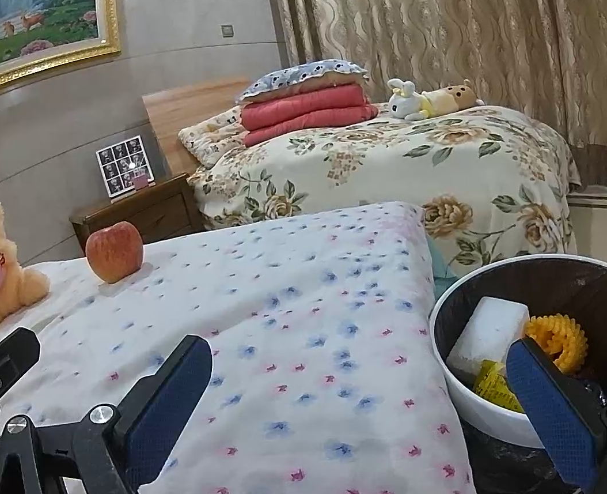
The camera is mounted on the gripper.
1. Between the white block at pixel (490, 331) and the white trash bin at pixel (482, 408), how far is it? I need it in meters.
0.11 metres
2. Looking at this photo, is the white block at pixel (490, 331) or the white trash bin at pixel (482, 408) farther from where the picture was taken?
the white block
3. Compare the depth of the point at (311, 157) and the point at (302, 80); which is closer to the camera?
the point at (311, 157)
